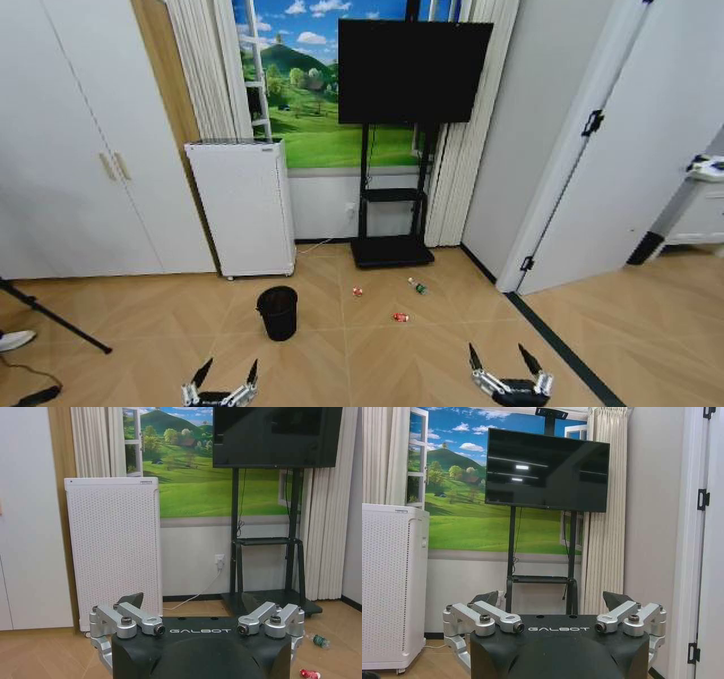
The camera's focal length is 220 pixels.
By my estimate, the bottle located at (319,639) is 138 cm from the camera.
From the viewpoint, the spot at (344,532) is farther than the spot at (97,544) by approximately 48 cm.
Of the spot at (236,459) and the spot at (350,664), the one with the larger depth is the spot at (236,459).
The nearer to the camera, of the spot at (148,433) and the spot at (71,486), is the spot at (71,486).
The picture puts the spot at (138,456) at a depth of 179 cm.
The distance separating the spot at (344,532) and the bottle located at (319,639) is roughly 99 cm.
